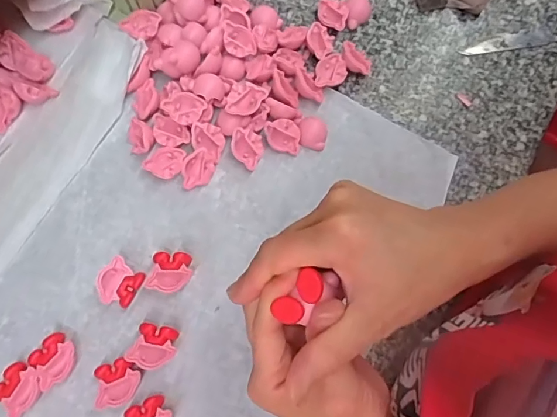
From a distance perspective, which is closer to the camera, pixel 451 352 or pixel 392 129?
pixel 451 352

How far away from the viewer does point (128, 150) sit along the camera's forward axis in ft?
1.374

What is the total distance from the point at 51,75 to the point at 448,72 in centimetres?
37.2

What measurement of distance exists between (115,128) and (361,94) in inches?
9.19

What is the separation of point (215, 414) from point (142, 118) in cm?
26.2

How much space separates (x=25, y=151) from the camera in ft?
1.319

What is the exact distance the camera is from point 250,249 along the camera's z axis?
0.402 m

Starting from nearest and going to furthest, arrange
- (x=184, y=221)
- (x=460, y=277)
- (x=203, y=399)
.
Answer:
1. (x=460, y=277)
2. (x=203, y=399)
3. (x=184, y=221)

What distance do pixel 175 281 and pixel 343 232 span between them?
206mm

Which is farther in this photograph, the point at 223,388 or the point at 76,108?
the point at 76,108

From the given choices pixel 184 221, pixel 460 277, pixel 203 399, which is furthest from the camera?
pixel 184 221

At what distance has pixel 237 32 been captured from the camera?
1.393ft

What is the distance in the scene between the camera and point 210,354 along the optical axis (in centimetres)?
37.1

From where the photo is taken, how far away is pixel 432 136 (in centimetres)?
43.4

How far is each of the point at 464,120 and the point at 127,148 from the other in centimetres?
31.7

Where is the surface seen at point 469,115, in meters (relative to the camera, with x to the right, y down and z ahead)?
(0.182, -0.088, 0.440)

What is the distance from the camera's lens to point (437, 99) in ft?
1.455

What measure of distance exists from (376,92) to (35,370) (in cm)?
38.2

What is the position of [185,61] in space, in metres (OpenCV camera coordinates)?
(-0.085, -0.134, 0.419)

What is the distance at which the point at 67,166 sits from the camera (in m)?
0.409

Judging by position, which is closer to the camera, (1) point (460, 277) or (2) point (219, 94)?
(1) point (460, 277)

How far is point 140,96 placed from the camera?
0.425 m

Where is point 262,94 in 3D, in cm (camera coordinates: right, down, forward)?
(-1.4, -10.0, 40.3)
